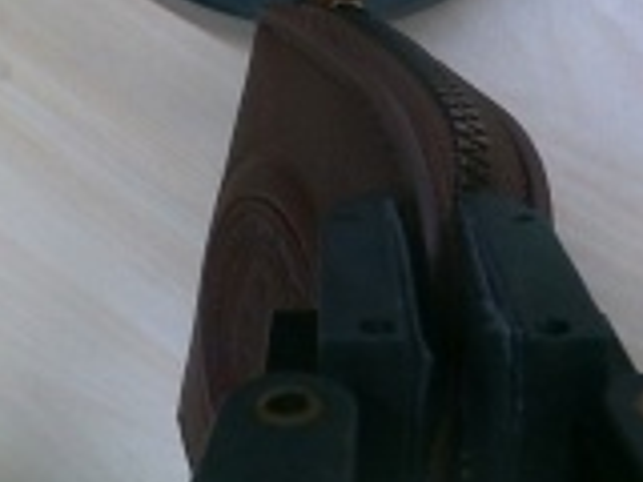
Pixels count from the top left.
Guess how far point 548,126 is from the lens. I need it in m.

approx. 0.236 m

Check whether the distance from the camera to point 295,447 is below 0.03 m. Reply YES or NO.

NO

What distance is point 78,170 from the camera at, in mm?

approx. 266 mm

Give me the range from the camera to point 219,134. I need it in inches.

approx. 10.1 in

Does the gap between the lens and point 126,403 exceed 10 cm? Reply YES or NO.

YES

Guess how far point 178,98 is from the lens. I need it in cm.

approx. 25.6 cm

